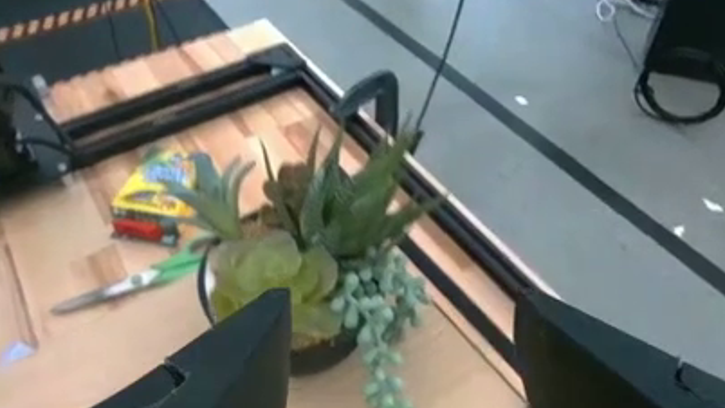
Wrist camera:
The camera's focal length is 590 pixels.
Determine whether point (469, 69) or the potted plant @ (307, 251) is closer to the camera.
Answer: the potted plant @ (307, 251)
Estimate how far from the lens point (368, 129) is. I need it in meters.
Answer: 0.728 m
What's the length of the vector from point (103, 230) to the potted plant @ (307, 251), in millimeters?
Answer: 395 mm
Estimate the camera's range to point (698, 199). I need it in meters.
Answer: 1.911 m
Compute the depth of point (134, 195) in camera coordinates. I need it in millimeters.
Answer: 615 mm
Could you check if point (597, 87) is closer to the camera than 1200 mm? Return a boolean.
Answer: false
